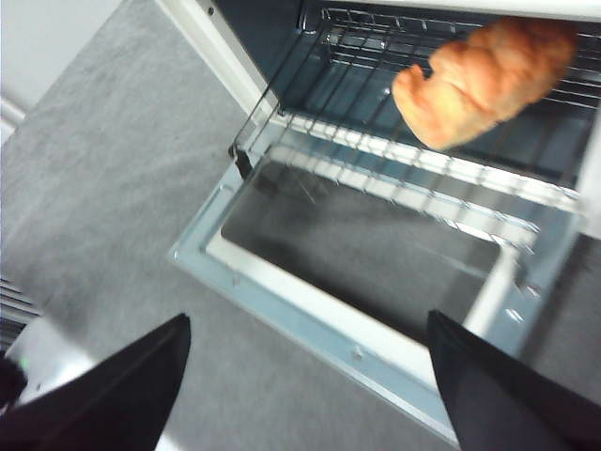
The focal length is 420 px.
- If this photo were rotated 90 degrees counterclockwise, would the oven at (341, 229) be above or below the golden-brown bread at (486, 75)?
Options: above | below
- below
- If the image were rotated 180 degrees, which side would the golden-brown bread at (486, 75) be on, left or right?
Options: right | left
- left
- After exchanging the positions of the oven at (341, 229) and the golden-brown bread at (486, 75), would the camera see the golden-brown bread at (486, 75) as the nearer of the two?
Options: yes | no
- no
